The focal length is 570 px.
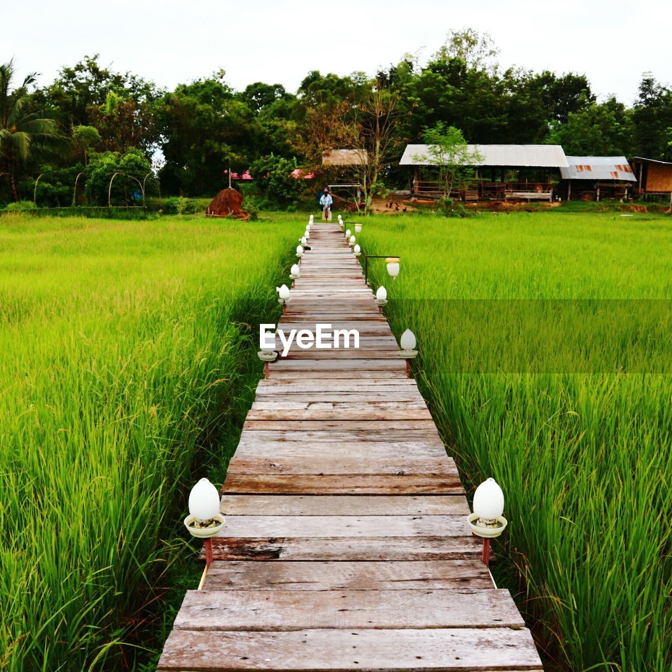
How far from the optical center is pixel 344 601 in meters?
1.68

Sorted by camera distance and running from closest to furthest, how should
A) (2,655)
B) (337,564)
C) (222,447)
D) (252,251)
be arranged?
1. (2,655)
2. (337,564)
3. (222,447)
4. (252,251)

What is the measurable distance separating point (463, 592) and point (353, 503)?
628mm

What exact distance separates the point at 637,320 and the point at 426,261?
351cm

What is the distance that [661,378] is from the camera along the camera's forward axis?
3.03 meters

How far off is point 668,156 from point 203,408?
113ft

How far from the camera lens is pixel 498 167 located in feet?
83.8

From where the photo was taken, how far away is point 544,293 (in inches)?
209

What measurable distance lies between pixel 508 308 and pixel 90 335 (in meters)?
3.22

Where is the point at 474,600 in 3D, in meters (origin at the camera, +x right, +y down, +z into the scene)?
(0.41, 0.78, 1.69)

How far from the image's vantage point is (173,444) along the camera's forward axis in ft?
8.87

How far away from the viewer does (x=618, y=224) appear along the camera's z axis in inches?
605

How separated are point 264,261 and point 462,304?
3111 mm

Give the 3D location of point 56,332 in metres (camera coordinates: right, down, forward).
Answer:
(-1.82, -0.03, 3.73)

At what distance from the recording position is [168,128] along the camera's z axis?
29000 millimetres

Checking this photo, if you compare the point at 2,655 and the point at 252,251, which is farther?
the point at 252,251

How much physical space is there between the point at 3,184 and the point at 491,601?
25.8 m

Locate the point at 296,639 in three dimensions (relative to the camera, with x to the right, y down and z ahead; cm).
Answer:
(-11, 80, 152)

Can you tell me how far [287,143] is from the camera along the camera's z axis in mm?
25000

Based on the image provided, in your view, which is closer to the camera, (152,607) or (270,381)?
(152,607)

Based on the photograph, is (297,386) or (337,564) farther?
(297,386)

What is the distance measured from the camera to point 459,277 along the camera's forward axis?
6.22 meters

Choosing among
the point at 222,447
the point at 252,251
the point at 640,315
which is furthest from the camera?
the point at 252,251
